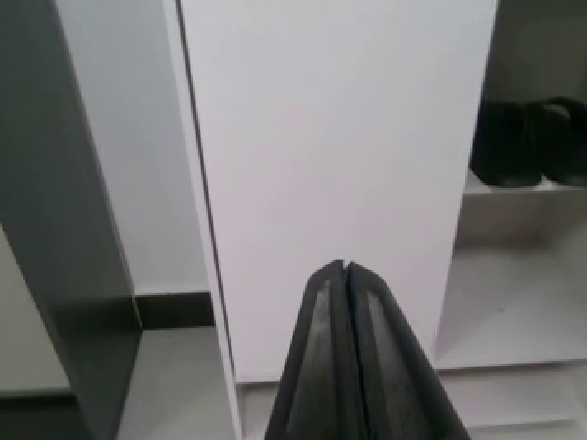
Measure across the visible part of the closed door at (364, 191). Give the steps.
Physical span ≈ 22.5 cm
Opposite edges: (210, 191), (460, 191)
Apparent span = 460 - 210 = 250 px
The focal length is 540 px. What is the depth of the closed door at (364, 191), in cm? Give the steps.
Depth = focal length * physical span / apparent span = 540 * 22.5 / 250 = 48.6 cm
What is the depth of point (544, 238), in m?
0.810
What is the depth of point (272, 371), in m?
0.613
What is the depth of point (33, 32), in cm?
54.7
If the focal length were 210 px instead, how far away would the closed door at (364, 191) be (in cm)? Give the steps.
Depth = focal length * physical span / apparent span = 210 * 22.5 / 250 = 18.9 cm
